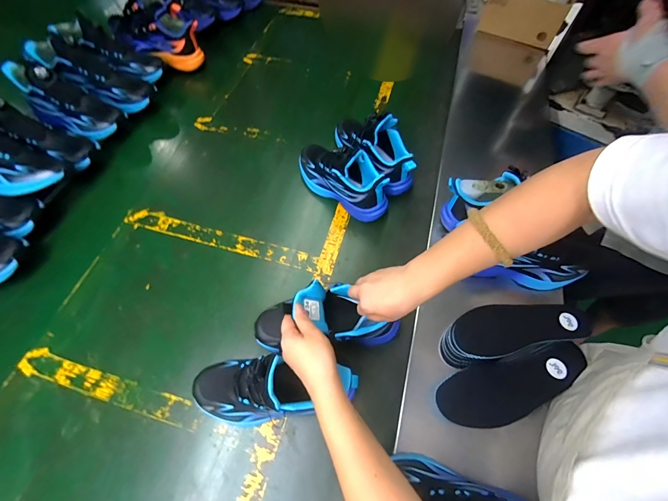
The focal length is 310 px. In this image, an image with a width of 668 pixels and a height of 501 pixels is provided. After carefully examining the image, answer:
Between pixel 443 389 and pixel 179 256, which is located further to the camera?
pixel 179 256

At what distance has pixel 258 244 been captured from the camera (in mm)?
617

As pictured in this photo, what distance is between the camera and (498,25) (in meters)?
0.945

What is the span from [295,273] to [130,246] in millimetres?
342

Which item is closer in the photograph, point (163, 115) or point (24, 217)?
point (24, 217)

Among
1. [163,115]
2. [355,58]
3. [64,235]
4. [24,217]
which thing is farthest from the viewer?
[355,58]

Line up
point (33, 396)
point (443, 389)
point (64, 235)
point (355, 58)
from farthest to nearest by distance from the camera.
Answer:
point (355, 58), point (64, 235), point (33, 396), point (443, 389)

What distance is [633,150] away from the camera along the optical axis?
23.2cm

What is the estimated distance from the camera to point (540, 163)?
116.8cm

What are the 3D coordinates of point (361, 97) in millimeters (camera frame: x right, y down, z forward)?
(79, -435, 874)

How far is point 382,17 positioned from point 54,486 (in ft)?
4.833

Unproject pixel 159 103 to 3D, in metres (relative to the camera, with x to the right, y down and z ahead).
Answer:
(-0.472, -0.399, 0.833)

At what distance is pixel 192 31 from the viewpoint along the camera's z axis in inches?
33.31

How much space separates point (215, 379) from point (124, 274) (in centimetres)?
30.5

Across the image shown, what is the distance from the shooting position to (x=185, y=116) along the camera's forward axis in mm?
862

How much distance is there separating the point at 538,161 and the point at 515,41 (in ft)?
1.410

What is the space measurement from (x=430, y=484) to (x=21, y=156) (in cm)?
90.0

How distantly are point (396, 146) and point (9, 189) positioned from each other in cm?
77.1

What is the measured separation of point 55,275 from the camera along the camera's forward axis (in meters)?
0.621

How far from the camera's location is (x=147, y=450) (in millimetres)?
453

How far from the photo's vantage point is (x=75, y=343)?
0.528 metres

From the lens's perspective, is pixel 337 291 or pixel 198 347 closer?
pixel 337 291

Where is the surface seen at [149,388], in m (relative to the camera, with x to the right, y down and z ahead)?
(-0.297, 0.222, 0.493)
